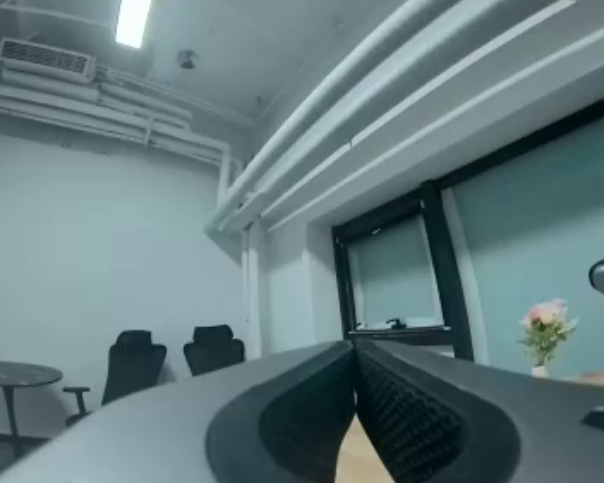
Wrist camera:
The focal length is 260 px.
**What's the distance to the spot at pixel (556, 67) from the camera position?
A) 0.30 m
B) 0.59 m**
B) 0.59 m

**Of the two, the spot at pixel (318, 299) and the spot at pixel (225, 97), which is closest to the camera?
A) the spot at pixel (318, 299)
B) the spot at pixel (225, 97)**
A) the spot at pixel (318, 299)

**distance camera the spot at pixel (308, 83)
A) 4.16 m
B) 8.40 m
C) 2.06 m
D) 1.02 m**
C) 2.06 m

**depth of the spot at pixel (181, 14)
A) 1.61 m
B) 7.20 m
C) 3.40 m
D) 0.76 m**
A) 1.61 m

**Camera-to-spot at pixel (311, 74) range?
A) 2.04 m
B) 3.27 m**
A) 2.04 m

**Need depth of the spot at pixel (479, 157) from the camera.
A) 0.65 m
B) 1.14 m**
B) 1.14 m

